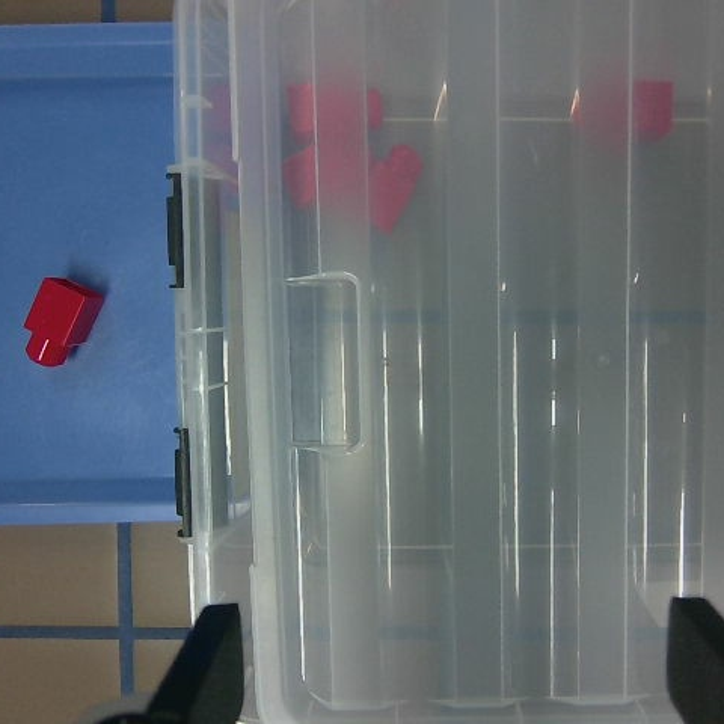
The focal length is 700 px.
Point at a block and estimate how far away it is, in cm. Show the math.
Pixel: (62, 320)
Edges: (38, 363), (77, 283)
Size in pixels = √((77 - 38)² + (363 - 283)²) = 89 px
Real size ≈ 6.0 cm
Distance = focal length · real size / size in pixels = 700 · 6.0 / 89 = 47.2 cm
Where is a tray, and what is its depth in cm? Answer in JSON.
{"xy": [32, 438], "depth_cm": 49.6}
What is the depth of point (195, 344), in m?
0.312
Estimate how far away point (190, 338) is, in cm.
31.2
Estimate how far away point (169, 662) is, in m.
0.516
